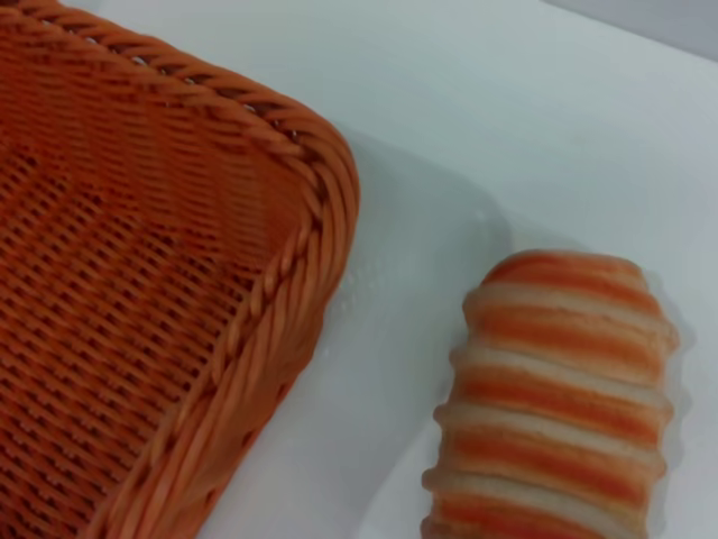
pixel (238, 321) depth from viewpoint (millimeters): 161
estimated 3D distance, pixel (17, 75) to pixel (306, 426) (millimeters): 173
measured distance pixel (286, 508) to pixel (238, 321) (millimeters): 101
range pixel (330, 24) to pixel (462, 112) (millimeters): 83
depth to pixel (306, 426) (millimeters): 245
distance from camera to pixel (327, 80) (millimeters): 305
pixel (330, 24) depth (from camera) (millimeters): 317
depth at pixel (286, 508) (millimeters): 235
